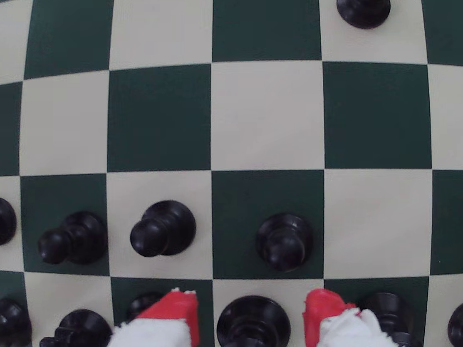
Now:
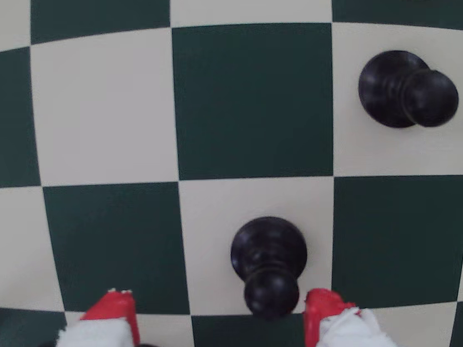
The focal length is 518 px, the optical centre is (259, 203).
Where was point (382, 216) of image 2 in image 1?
[362, 94]
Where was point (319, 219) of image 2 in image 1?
[316, 95]
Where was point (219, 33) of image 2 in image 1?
out of view
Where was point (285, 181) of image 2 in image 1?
[290, 67]
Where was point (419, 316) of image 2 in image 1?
[403, 182]
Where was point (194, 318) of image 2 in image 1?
[220, 178]
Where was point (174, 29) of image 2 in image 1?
out of view
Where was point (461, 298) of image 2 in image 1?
[436, 169]
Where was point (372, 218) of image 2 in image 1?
[355, 95]
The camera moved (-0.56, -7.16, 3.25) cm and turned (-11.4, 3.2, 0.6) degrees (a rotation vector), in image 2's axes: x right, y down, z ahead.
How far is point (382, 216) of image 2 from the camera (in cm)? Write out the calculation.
Same point in image 1: (362, 94)
Lens distortion: small
With the camera's turn undone = (362, 94) rotated by (11.4, -3.2, -0.6) degrees = (336, -19)
Parallax in y = -19 − 216 = -235 px
Pixels from centre = -19 − 203 = -222 px
Depth = (focal length × move down − pixels from centre × move ahead) / parallax = (518 × (-7.16) − (-222) × 3.25) / (-235) = (-3708.88 − (-721.5)) / (-235) = -2987.38 / (-235) = 12.7 cm
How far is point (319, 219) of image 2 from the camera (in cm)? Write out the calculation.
Same point in image 1: (316, 95)
Lens distortion: small
With the camera's turn undone = (316, 95) rotated by (11.4, -3.2, -0.6) degrees = (288, -18)
Parallax in y = -18 − 219 = -237 px
Pixels from centre = -18 − 203 = -221 px
Depth = (focal length × move down − pixels from centre × move ahead) / parallax = (518 × (-7.16) − (-221) × 3.25) / (-237) = (-3708.88 − (-718.25)) / (-237) = -2990.63 / (-237) = 12.6 cm
